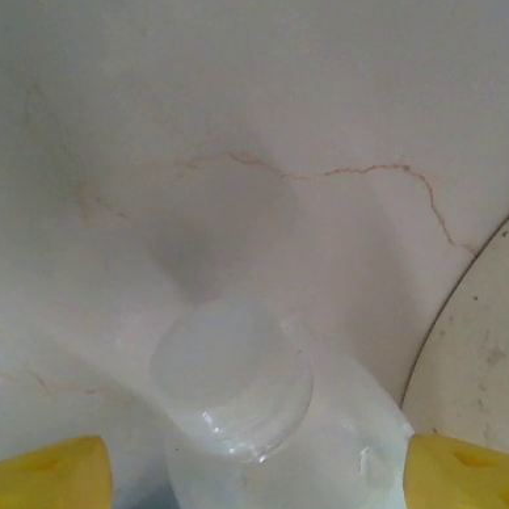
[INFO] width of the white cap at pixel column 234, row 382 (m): 0.042
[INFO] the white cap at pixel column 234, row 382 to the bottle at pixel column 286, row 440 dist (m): 0.031
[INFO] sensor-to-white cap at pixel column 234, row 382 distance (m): 0.154
